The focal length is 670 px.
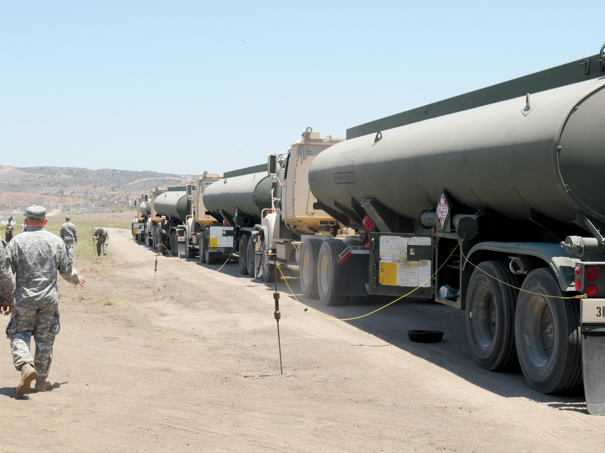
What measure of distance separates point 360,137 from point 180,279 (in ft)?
28.4

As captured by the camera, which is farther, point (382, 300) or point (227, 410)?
point (382, 300)

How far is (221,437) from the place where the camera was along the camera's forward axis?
5.36 metres

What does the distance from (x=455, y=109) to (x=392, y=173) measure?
4.41ft

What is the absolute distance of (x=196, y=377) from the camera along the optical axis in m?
7.54

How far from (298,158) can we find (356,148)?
13.3 feet

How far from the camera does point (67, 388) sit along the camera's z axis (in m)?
6.91

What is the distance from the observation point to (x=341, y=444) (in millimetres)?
5201

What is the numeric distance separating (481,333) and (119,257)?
81.5 feet

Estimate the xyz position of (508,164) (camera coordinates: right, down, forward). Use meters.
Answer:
(2.20, -0.66, 7.19)

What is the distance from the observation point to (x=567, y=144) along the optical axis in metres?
6.39

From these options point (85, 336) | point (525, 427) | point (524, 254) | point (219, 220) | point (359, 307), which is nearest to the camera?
point (525, 427)

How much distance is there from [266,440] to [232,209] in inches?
701

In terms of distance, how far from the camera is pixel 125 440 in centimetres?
527

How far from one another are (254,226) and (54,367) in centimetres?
1248

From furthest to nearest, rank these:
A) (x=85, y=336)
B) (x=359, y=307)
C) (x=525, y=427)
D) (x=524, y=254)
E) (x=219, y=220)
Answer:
(x=219, y=220) > (x=359, y=307) > (x=85, y=336) > (x=524, y=254) > (x=525, y=427)

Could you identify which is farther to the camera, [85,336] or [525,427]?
[85,336]

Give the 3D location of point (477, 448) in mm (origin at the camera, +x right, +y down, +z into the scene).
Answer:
(1321, 1678, 5077)

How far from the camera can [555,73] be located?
24.2ft

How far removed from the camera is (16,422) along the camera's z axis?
5704 millimetres

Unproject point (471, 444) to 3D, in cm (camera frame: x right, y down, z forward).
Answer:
(129, 168, 516)

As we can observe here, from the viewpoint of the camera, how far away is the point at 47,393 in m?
6.65

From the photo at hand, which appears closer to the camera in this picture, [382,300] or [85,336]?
[85,336]
